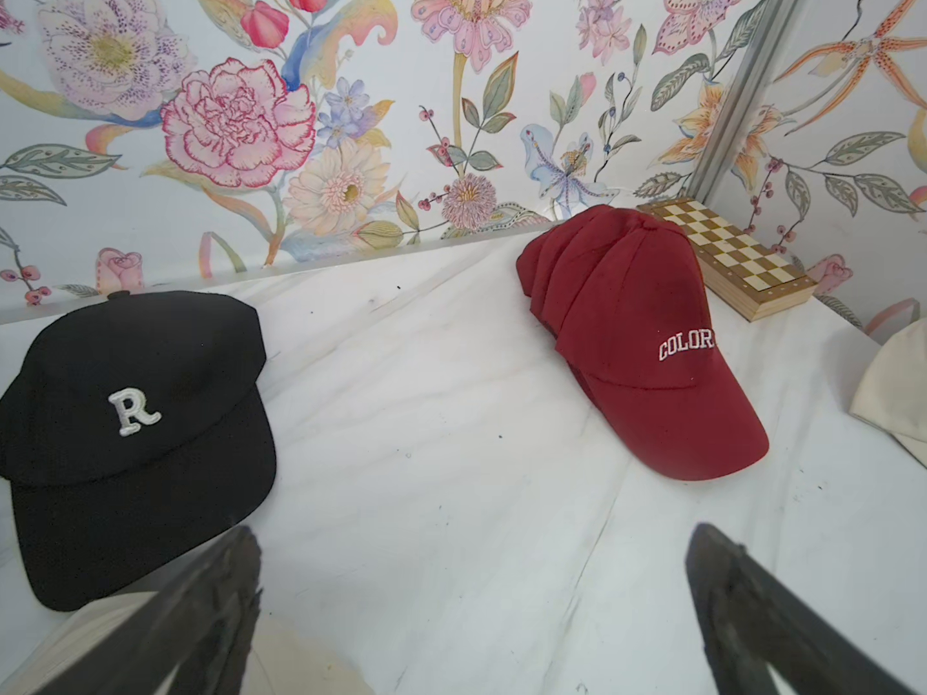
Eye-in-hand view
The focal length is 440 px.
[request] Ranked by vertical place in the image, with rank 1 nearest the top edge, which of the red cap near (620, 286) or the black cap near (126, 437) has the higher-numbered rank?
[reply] the black cap
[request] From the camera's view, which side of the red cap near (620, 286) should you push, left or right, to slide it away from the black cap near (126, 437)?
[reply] left
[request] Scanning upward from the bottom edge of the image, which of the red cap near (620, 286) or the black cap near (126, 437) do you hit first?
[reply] the black cap
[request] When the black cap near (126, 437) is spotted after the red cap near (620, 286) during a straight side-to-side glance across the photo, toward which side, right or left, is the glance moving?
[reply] left
